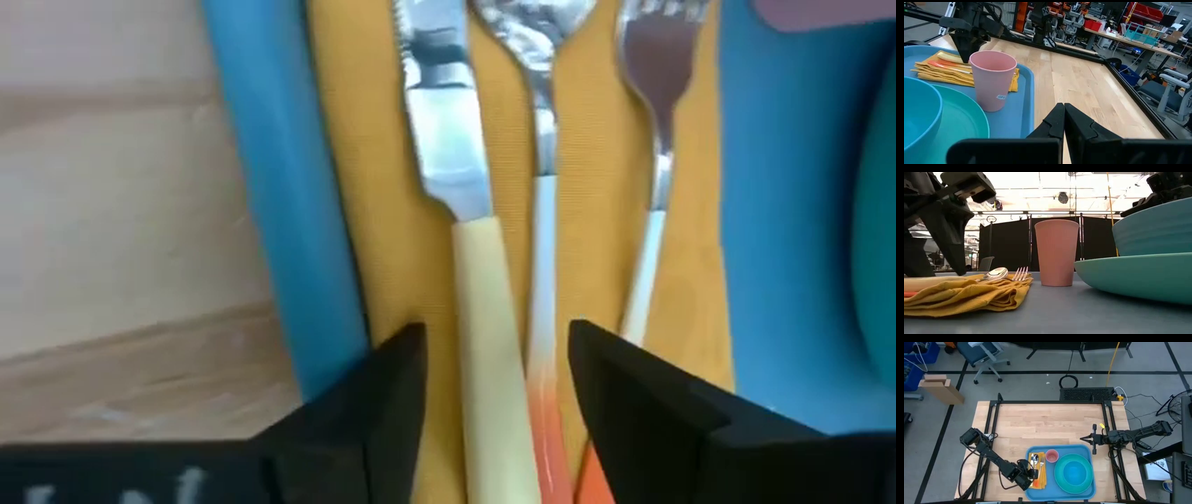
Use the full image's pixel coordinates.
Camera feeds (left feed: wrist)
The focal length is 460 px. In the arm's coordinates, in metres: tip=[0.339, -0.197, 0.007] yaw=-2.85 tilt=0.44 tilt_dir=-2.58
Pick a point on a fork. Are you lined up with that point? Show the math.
Fork: at (655, 96)
Spot straight below the gripper: (493, 336)
Gap right in the image ~ 0.051 m
Gap up in the image ~ 0.058 m
Image right, in the arm's axes = (cos(yaw), sin(yaw)) = (cos(-2.85), sin(-2.85)) = (-0.958, -0.287)
Image up, in the arm's axes = (-sin(yaw), cos(yaw)) = (0.287, -0.958)
Move = gap right * image right + gap up * image up = 0.051 * (-0.958, -0.287) + 0.058 * (0.287, -0.958) = (-0.032, -0.070) m
Goal = tip + move = (0.339, -0.197) + (-0.032, -0.070) = (0.307, -0.267) m
Length of the move = sqrt((-0.032)**2 + (-0.070)**2) = 0.077 m
Lined up (within 0.02 m)? 0.077 >= 0.02, so no
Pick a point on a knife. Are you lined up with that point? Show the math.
Knife: at (462, 211)
Spot straight below the gripper: (493, 336)
Gap right in the image ~ -0.010 m
Gap up in the image ~ 0.031 m
Image right, in the arm's axes = (cos(yaw), sin(yaw)) = (cos(-2.85), sin(-2.85)) = (-0.958, -0.287)
Image up, in the arm's axes = (-sin(yaw), cos(yaw)) = (0.287, -0.958)
Move = gap right * image right + gap up * image up = -0.010 * (-0.958, -0.287) + 0.031 * (0.287, -0.958) = (0.018, -0.027) m
Goal = tip + move = (0.339, -0.197) + (0.018, -0.027) = (0.357, -0.224) m
Length of the move = sqrt(0.018**2 + (-0.027)**2) = 0.032 m
Lined up (within 0.02 m)? 0.032 >= 0.02, so no
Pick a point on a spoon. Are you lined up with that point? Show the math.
Spoon: at (532, 84)
Spot straight below the gripper: (493, 336)
Gap right in the image ~ 0.009 m
Gap up in the image ~ 0.058 m
Image right, in the arm's axes = (cos(yaw), sin(yaw)) = (cos(-2.85), sin(-2.85)) = (-0.958, -0.287)
Image up, in the arm's axes = (-sin(yaw), cos(yaw)) = (0.287, -0.958)
Move = gap right * image right + gap up * image up = 0.009 * (-0.958, -0.287) + 0.058 * (0.287, -0.958) = (0.008, -0.058) m
Goal = tip + move = (0.339, -0.197) + (0.008, -0.058) = (0.347, -0.255) m
Length of the move = sqrt(0.008**2 + (-0.058)**2) = 0.059 m
Lined up (within 0.02 m)? 0.059 >= 0.02, so no
